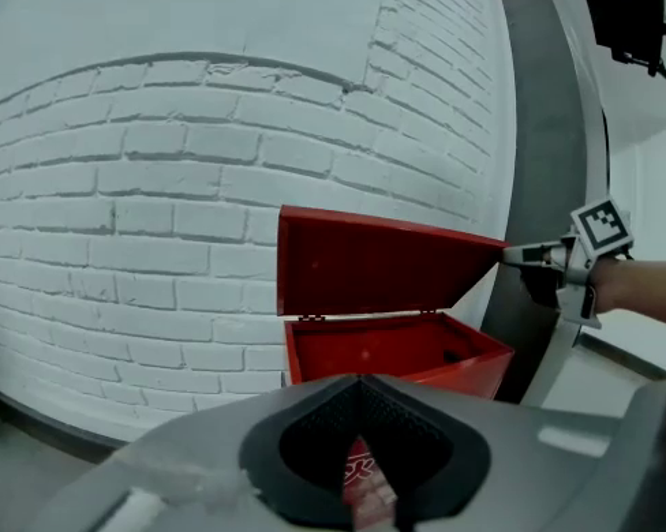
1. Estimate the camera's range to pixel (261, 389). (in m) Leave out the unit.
0.394
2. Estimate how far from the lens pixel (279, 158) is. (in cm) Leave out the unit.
30.9
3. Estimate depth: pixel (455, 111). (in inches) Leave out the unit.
14.4
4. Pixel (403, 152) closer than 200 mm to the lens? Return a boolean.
false
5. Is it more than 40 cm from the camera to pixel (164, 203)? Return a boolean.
false
